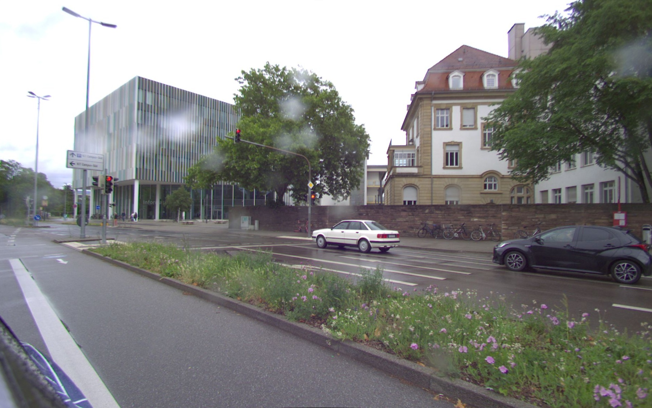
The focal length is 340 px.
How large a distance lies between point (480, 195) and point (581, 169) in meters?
9.98

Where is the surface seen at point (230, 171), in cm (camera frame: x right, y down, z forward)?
(-854, -286, 3188)

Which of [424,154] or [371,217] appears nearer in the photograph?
[371,217]

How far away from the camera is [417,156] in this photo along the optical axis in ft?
139

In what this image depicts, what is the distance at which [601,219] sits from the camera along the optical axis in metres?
18.0

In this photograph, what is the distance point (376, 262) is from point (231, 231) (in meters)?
24.5

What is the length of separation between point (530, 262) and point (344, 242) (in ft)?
24.0

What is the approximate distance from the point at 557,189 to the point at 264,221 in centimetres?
2832

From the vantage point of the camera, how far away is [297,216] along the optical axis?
3051 centimetres

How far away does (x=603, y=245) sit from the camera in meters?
8.96

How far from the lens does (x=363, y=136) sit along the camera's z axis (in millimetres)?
31977

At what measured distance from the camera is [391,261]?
14145mm

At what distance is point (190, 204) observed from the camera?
5697 cm

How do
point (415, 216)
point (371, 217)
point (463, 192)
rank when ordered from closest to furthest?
point (415, 216) < point (371, 217) < point (463, 192)

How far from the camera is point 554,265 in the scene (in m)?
9.69

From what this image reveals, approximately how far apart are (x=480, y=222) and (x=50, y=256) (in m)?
21.9

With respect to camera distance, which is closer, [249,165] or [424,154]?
[249,165]

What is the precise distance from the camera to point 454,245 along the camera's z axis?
1926 centimetres

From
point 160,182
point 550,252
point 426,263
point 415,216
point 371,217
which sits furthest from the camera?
point 160,182

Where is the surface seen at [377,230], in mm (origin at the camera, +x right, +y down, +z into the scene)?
(2396, 1120, 14380)

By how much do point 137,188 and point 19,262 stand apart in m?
62.6

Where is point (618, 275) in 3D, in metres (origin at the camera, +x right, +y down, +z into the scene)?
(7.67, 1.83, 8.73)

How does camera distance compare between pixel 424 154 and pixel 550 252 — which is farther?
pixel 424 154
